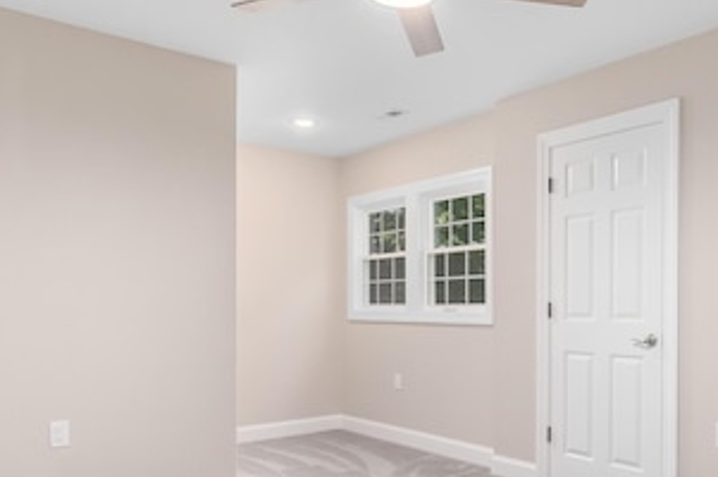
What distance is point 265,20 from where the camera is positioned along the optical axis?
139 inches

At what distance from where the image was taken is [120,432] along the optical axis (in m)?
3.69

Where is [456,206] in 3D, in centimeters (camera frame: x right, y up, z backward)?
(80, 24, -529)

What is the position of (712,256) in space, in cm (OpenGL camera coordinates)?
(178, -8, -315)

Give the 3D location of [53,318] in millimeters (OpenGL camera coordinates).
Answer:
(-1463, -417, -3588)

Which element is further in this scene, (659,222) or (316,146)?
(316,146)

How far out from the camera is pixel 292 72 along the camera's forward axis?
426cm

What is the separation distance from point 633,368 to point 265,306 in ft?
11.2

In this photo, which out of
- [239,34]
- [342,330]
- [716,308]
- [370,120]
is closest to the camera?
[716,308]

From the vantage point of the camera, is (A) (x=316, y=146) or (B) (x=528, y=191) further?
(A) (x=316, y=146)

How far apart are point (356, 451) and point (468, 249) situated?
70.9 inches

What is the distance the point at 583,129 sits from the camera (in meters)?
3.89

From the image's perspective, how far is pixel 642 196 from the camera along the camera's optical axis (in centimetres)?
352

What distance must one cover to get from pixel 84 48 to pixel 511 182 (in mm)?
2494

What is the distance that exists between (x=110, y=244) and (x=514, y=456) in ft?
8.82

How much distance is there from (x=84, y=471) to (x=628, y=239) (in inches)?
122

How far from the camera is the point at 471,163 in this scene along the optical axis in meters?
5.03

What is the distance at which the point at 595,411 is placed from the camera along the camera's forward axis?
12.0 feet

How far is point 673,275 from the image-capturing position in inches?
130

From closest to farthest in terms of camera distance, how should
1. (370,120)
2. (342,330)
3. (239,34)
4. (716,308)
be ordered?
(716,308)
(239,34)
(370,120)
(342,330)

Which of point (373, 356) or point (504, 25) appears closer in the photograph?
point (504, 25)

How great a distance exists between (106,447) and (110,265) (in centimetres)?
94

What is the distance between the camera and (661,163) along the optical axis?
3.43 metres
